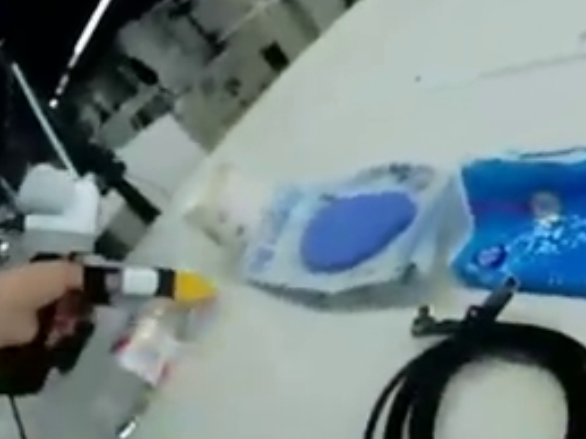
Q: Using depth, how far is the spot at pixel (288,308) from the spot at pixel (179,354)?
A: 14.1 centimeters
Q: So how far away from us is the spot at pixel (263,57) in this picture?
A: 464.9 centimeters
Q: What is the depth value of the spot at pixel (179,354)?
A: 43.4 centimeters
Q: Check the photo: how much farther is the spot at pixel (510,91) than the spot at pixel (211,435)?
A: 5.5 centimeters
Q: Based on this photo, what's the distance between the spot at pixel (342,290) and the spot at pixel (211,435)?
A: 14.2 centimeters
